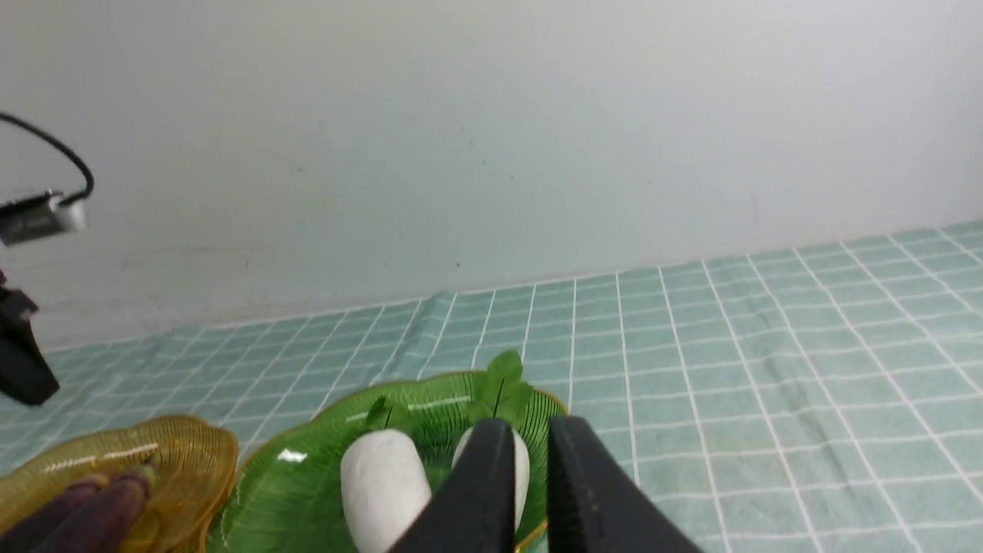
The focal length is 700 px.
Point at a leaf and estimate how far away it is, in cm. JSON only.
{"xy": [390, 415], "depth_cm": 54.9}
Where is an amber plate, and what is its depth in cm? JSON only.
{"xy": [196, 446], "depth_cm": 57.4}
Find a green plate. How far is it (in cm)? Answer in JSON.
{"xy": [281, 515], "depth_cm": 50.3}
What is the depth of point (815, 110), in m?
0.71
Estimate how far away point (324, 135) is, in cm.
78.0
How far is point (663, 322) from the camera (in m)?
0.68
